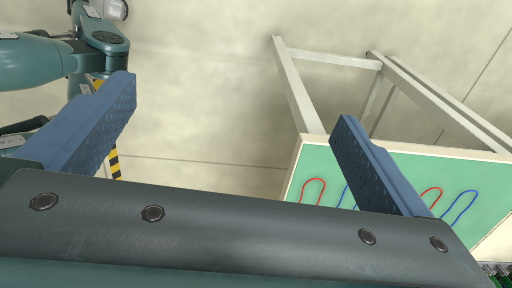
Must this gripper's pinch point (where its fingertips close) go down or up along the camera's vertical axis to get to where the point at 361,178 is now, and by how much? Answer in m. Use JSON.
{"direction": "down", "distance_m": 0.035}

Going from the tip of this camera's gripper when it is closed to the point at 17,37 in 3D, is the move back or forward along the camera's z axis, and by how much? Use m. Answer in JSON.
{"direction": "forward", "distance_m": 0.375}

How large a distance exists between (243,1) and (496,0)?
3.357ft

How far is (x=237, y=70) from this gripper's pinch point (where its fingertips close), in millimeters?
1108

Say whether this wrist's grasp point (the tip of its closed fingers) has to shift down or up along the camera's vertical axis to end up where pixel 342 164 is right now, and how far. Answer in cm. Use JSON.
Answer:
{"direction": "down", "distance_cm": 3.0}

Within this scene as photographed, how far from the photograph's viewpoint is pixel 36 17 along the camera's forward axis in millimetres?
1044

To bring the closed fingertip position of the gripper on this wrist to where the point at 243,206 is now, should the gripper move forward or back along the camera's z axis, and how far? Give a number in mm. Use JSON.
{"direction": "back", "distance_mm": 86}

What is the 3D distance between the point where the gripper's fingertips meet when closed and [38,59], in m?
0.60

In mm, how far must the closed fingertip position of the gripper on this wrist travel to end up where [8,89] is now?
624

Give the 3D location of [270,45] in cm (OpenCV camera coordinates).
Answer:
(5.9, -40.0, 110.6)

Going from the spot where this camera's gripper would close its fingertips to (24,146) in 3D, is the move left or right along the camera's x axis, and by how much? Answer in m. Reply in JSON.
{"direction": "left", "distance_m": 0.060}

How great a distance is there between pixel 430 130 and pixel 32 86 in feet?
5.50

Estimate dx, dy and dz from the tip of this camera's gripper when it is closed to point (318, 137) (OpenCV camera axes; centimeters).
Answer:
(12.0, 0.7, 33.9)

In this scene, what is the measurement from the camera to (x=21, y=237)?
47mm

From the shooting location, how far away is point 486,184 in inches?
22.01

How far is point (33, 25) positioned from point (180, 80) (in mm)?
579

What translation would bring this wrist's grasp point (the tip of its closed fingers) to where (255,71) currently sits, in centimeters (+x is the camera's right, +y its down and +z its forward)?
(0.6, -30.6, 106.9)

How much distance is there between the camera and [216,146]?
57.20 inches

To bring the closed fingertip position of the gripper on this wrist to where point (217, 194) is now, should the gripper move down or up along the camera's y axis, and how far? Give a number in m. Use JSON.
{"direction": "down", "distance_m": 0.031}

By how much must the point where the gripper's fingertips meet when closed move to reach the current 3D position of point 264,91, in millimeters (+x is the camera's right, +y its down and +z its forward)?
(48, -228, 1129)
